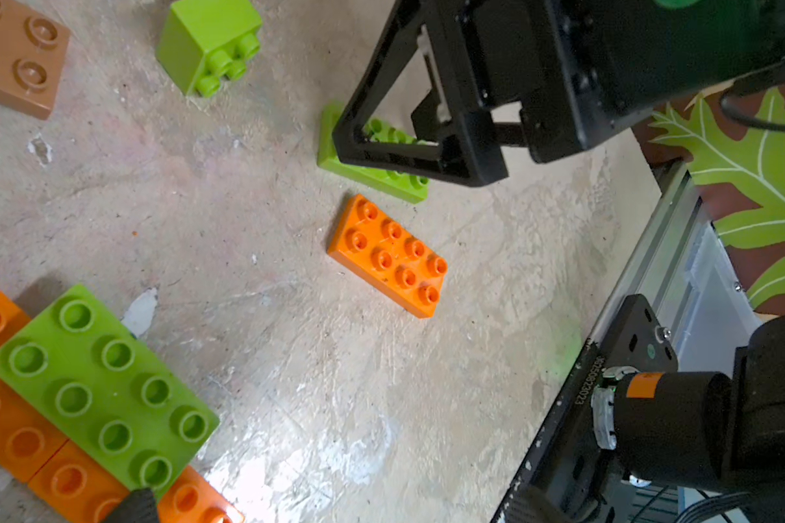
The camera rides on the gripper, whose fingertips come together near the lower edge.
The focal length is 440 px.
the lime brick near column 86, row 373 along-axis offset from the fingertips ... 1.7 inches
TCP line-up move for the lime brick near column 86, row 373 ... left by 3.0 inches, up by 0.0 inches
